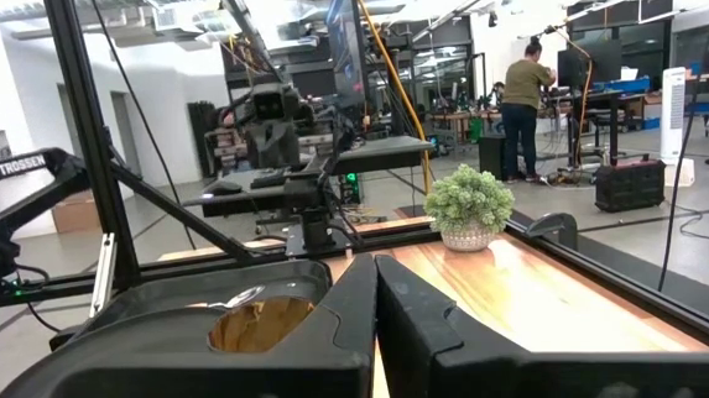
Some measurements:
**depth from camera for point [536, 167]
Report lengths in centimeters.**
Depth: 405.9 cm.

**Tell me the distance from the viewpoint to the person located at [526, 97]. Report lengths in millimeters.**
Approximately 3721 mm.

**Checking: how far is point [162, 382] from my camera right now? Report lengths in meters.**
Depth: 0.034 m.

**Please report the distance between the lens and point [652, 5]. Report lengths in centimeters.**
Roughly 479.6 cm.

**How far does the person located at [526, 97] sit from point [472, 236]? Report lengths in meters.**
Somewhere around 3.500 m.

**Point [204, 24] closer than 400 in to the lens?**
Yes

